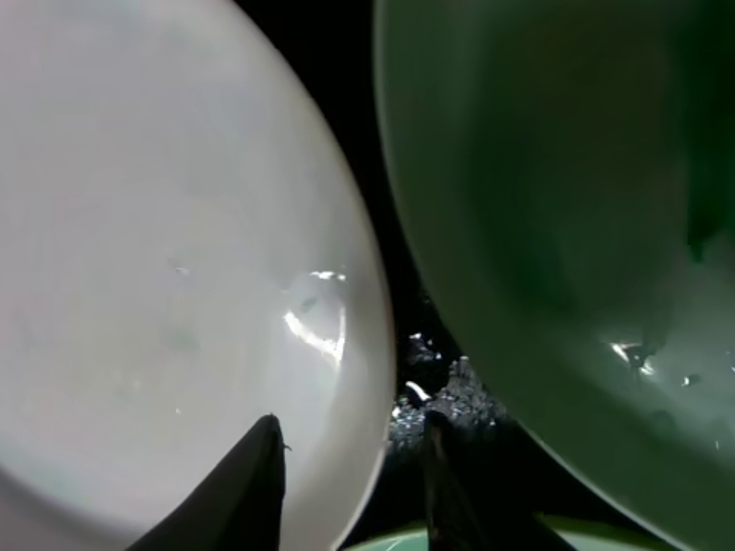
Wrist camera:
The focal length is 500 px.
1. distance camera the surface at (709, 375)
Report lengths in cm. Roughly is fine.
~10 cm
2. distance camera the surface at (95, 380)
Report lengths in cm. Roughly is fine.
~14 cm
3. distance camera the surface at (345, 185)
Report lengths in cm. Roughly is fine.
~10 cm
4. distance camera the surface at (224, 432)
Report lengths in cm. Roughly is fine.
~13 cm
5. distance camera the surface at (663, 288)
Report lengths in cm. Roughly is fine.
~10 cm
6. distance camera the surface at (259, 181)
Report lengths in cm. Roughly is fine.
~11 cm
